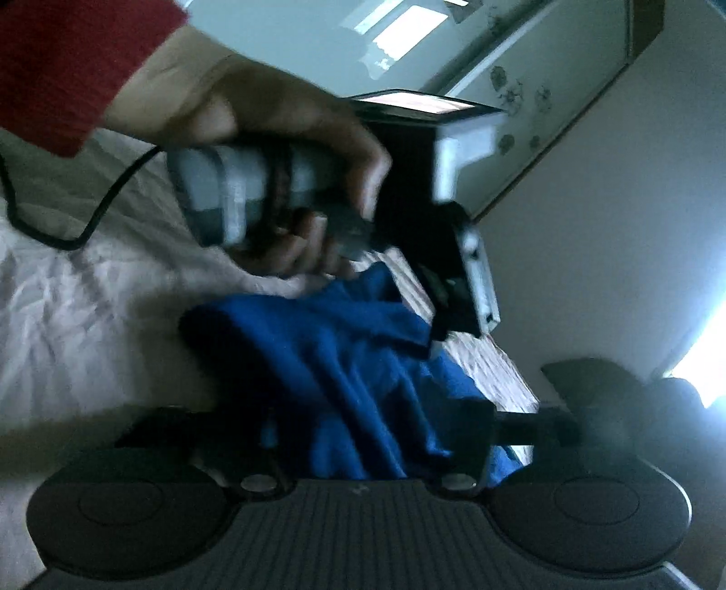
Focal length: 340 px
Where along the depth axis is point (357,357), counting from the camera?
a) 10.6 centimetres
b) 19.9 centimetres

b) 19.9 centimetres

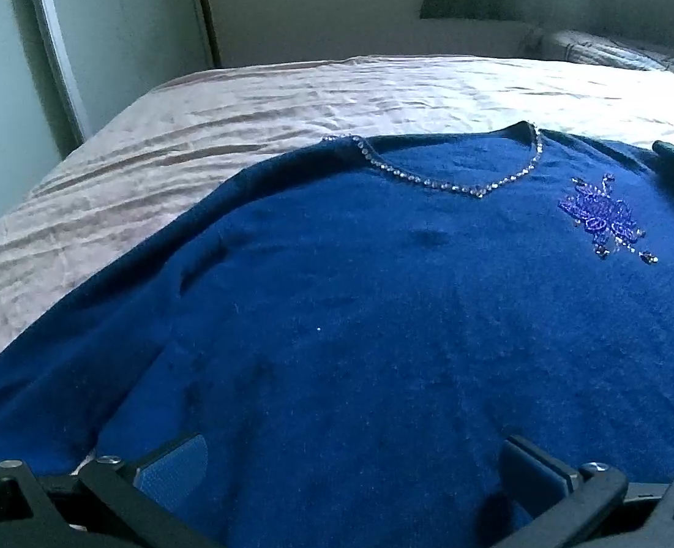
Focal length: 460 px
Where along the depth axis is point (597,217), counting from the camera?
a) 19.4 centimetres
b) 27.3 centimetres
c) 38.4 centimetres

b) 27.3 centimetres

